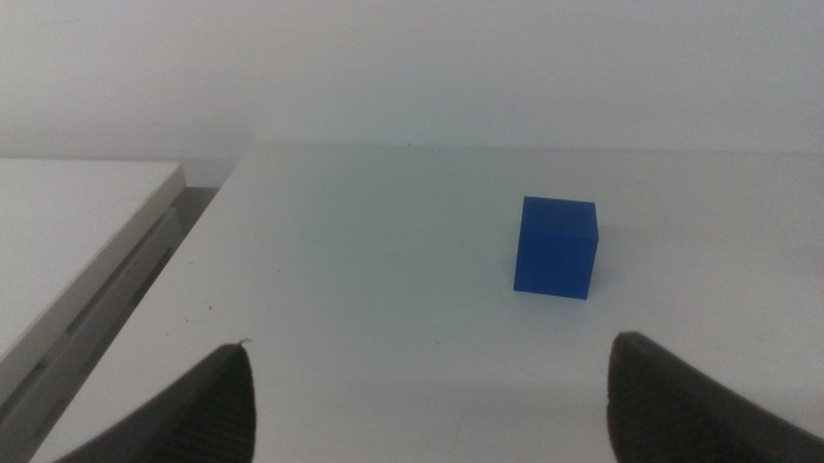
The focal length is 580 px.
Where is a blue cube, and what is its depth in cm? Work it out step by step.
Location: (556, 245)
Edge pixels: (551, 294), (563, 200)
Span in the image = √((563 − 551)² + (294 − 200)²) = 95 px
Actual span ≈ 6.7 cm
Distance from the camera = focal length × actual span ÷ span in the image = 580 × 6.7 ÷ 95 = 40.9 cm
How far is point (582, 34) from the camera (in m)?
0.56
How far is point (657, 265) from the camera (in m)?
0.43
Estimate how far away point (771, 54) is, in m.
0.56
